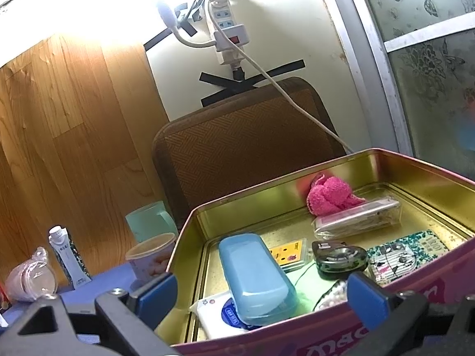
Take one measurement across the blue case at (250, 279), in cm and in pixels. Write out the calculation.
Actual span: about 4.8 cm
Opposite edges: (229, 287), (281, 269)
Span in pixels = sqrt((281 - 229)^2 + (287 - 269)^2) = 55 px
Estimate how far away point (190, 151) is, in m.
0.579
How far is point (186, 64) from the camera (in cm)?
56.4
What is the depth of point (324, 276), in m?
0.259
